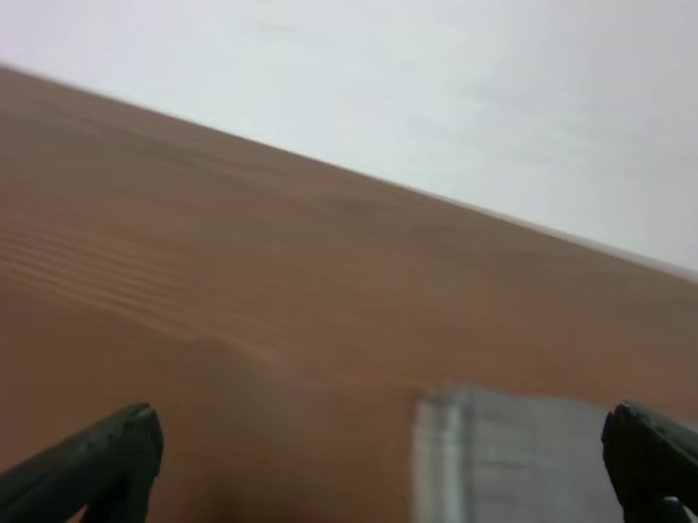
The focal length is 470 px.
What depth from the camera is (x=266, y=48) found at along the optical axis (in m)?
0.534

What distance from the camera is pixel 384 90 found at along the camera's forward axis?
54.2 cm

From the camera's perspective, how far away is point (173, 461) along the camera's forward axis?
0.806 ft

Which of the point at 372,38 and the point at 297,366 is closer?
the point at 297,366

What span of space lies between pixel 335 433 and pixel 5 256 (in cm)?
24.9

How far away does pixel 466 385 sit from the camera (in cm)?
34.7

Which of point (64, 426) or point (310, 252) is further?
point (310, 252)

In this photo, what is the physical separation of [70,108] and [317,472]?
19.02 inches

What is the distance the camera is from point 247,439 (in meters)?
0.266

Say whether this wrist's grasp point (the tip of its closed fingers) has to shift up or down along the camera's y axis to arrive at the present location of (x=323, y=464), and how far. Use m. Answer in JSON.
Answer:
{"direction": "down", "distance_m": 0.080}

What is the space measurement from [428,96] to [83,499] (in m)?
0.534

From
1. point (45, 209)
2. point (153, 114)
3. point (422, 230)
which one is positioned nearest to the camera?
point (45, 209)

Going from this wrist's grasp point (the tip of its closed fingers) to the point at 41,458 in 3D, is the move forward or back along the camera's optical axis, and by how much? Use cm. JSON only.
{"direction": "back", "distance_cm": 2.2}

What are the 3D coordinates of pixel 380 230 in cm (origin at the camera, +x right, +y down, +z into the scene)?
(3.5, -3.3, 50.6)

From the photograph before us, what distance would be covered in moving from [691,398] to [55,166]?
2.019 ft

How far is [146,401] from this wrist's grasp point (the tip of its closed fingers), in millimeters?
214

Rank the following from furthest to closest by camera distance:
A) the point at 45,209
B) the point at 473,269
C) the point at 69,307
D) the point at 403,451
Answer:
the point at 473,269 → the point at 45,209 → the point at 69,307 → the point at 403,451

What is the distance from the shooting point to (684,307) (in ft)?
1.855

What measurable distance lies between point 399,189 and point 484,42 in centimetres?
19.6

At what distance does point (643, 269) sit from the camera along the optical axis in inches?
24.64

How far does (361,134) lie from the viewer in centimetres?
57.1

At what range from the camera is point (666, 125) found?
52.6cm

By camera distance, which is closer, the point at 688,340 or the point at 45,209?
the point at 45,209

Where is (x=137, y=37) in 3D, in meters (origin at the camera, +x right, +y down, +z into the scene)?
(-0.235, -0.251, 0.542)

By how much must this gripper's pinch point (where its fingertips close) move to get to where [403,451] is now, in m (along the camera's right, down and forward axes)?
(0.027, 0.082, 0.191)

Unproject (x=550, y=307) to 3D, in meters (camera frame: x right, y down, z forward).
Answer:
(0.209, 0.048, 0.475)

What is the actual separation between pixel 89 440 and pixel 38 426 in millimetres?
204
